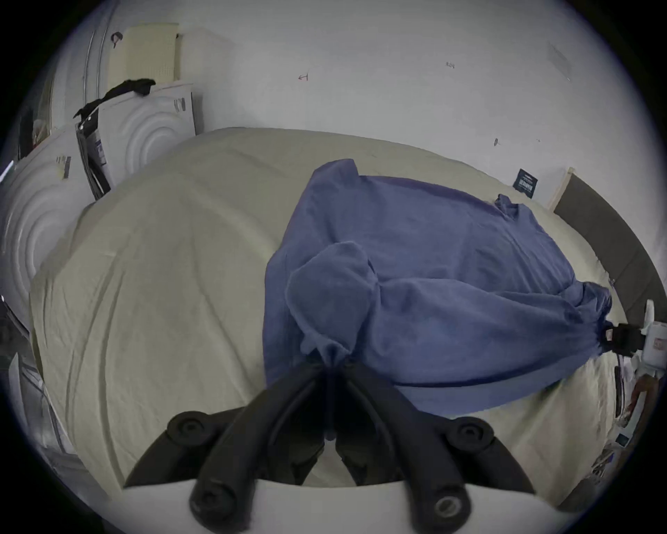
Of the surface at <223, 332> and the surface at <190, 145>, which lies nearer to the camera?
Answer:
surface at <223, 332>
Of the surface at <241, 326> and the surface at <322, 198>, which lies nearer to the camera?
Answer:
surface at <241, 326>
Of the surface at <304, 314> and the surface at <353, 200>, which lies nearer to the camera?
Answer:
surface at <304, 314>
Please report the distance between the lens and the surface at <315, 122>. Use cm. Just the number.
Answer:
76.5
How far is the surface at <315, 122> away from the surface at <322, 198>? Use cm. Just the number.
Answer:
81.3
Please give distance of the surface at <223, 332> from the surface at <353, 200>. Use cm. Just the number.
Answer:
21.3
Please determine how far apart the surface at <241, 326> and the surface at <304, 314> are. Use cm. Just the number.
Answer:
5.3
